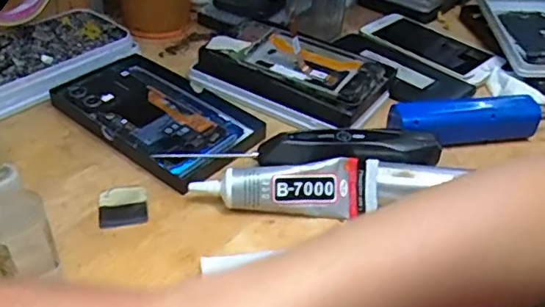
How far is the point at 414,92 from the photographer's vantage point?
544 millimetres

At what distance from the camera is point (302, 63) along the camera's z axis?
0.515 metres

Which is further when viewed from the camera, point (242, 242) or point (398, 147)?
point (398, 147)

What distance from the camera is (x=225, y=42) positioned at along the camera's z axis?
0.532 metres

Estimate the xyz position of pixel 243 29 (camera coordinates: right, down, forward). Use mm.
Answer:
(-29, -125, 549)

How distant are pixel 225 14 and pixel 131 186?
0.932 ft

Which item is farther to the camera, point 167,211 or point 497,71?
point 497,71

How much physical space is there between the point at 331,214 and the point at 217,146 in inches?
4.39

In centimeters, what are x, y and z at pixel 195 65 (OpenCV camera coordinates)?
(-7.7, -8.8, 54.5)

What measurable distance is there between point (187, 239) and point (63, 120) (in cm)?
18.6

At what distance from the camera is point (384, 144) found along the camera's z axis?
0.431m

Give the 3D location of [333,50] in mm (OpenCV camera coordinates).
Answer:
(61, -102, 540)

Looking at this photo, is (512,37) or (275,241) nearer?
(275,241)

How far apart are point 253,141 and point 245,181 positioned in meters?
0.095

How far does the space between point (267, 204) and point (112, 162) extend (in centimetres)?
14.1

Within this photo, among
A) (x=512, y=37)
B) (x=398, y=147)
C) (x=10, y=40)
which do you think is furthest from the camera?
(x=512, y=37)

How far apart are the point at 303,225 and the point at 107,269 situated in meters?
0.142

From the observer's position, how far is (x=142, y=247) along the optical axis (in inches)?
15.01

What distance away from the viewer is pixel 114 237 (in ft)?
1.266

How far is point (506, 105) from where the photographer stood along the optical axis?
48.2 cm

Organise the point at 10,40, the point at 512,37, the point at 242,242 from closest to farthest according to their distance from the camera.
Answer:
the point at 242,242 < the point at 10,40 < the point at 512,37

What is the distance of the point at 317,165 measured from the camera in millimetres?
404

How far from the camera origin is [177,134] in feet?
1.512
